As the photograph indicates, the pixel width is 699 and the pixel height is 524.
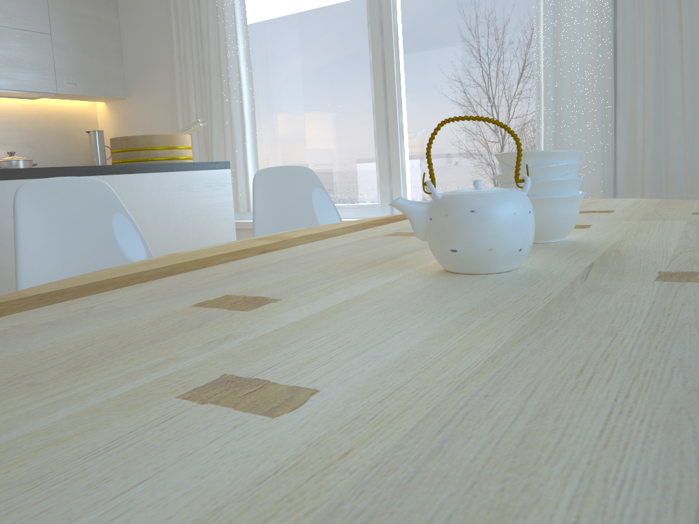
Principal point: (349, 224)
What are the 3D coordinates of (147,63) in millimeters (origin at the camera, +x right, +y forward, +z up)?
(-1572, 4710, 1254)

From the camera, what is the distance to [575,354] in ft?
1.49

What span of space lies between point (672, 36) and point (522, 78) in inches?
30.0

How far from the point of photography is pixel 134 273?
99 centimetres

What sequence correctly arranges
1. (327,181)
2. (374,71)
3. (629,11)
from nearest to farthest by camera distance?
(629,11) < (374,71) < (327,181)

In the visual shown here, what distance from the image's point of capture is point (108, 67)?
4740 millimetres

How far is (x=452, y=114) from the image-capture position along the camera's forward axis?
356cm

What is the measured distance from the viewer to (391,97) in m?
3.72

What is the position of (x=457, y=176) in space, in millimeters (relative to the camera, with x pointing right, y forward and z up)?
(642, 3582, 282)

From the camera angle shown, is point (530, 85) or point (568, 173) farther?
point (530, 85)

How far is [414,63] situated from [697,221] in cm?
264

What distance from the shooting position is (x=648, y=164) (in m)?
2.85

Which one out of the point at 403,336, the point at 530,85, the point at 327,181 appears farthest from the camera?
the point at 327,181

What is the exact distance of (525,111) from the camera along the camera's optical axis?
10.9 feet

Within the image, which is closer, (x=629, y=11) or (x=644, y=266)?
(x=644, y=266)

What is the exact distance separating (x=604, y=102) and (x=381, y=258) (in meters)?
2.37

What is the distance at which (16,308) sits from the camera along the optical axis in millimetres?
770

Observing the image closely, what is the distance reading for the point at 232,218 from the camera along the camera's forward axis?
3.03 metres

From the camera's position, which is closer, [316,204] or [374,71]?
[316,204]

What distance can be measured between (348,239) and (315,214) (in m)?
0.92

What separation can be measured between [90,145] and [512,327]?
488 cm

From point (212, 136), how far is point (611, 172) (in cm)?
263

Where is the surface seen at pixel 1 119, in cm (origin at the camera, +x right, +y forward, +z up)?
(-254, 442, 76)
